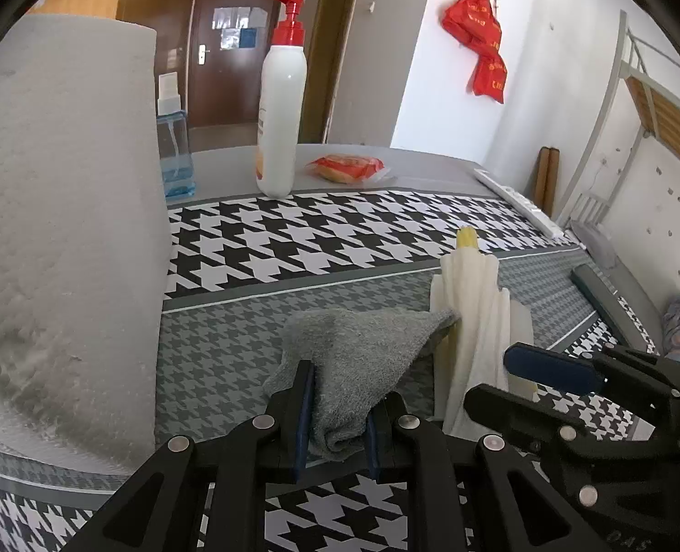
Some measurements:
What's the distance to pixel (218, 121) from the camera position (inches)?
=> 115.0 in.
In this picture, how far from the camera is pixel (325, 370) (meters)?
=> 0.100 m.
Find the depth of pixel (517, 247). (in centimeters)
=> 28.6 cm.
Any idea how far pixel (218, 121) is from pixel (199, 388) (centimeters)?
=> 374.9 cm.
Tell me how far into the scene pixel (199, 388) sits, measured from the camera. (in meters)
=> 0.119 m.
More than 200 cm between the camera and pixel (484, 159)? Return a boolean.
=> False
